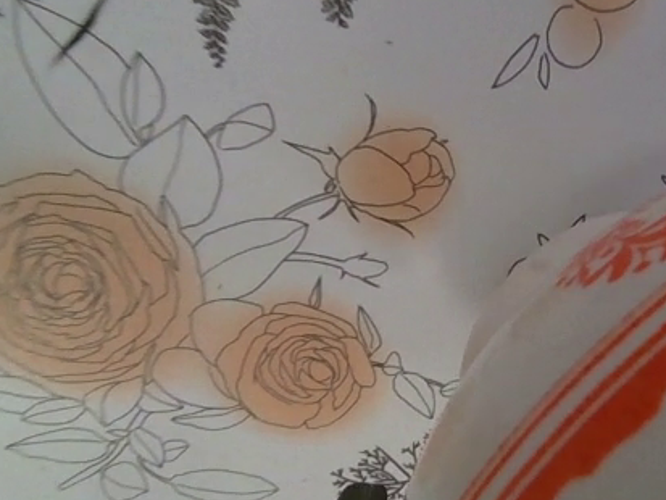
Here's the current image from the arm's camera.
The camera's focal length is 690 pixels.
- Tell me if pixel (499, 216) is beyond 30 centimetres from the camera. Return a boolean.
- false
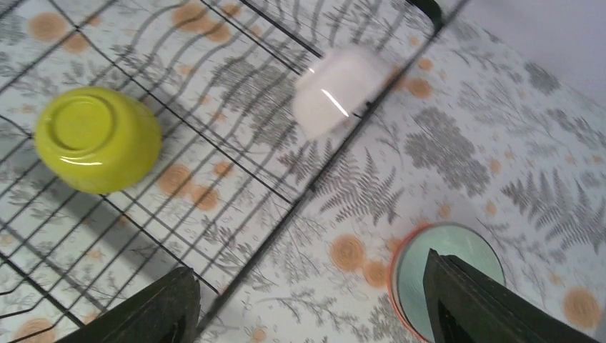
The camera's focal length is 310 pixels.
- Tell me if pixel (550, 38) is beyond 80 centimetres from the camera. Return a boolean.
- false
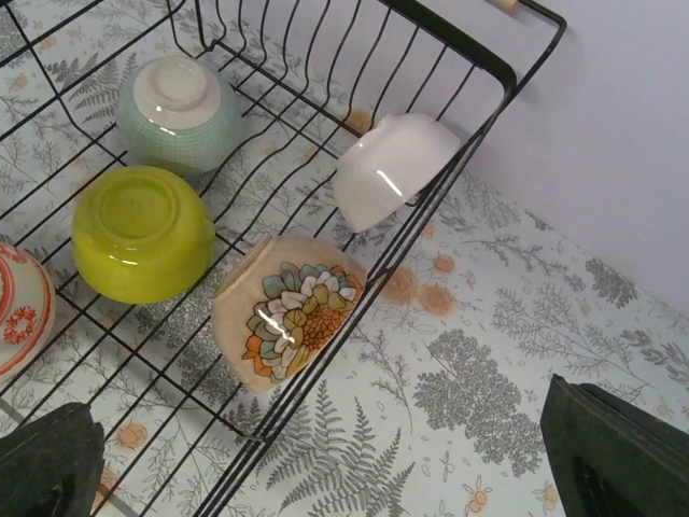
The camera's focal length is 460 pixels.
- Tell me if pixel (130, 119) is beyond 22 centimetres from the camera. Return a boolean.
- true
